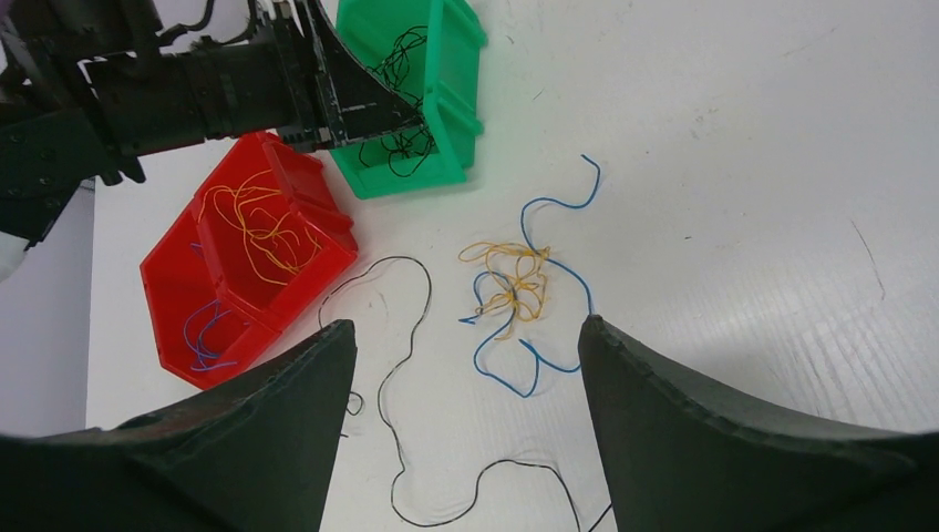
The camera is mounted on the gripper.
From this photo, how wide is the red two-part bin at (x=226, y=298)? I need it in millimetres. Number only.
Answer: 252
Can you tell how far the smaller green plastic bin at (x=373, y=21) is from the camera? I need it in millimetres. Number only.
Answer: 454
